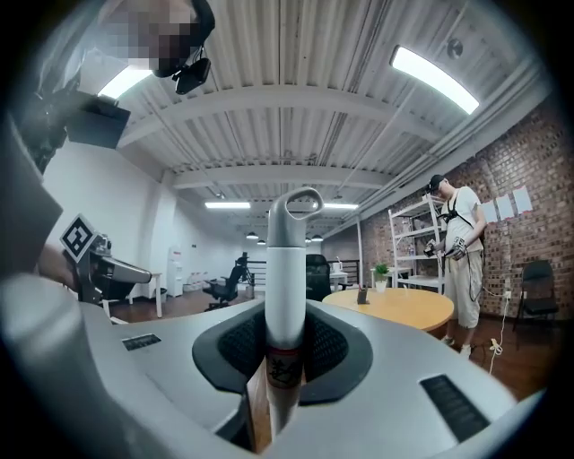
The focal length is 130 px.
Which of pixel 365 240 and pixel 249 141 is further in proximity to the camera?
pixel 365 240

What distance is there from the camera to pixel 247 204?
13.869 ft

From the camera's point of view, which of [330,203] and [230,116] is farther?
[330,203]

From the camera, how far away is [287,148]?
284.9 cm

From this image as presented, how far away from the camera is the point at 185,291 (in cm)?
400.5

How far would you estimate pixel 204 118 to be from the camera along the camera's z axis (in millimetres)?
1933

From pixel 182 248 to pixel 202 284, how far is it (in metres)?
1.86

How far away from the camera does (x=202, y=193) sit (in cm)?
484.8

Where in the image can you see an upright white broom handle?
(285, 270)

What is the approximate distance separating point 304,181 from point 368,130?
1911mm

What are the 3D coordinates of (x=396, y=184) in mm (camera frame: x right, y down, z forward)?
(3110, -1233, 3100)

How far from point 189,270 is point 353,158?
6.64 m

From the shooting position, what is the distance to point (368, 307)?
0.97 meters

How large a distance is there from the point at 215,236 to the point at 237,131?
5.45m

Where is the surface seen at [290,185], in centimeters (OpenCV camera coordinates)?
(12.8, -144.5, 444.1)

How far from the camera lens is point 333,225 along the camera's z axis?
7332 mm

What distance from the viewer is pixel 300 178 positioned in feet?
11.01

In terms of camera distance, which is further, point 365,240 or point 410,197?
point 365,240
